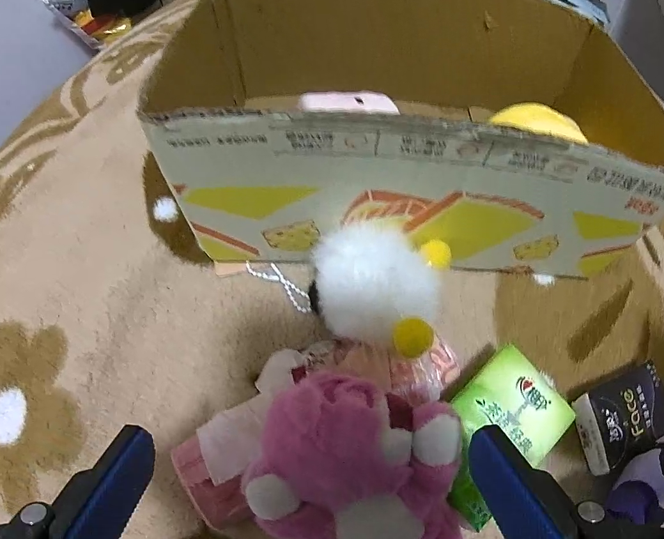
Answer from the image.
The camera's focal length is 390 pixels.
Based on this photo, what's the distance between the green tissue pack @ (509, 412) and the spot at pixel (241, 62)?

266 mm

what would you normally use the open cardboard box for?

it's for holding, storing or carrying things.

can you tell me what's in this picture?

a gripper is reaching toward a pink plush toy on a brown and beige floral blanket, with a fluffy white toy, a green pack, a small dark box and an open cardboard box around it.

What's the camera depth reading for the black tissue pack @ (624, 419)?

158 mm

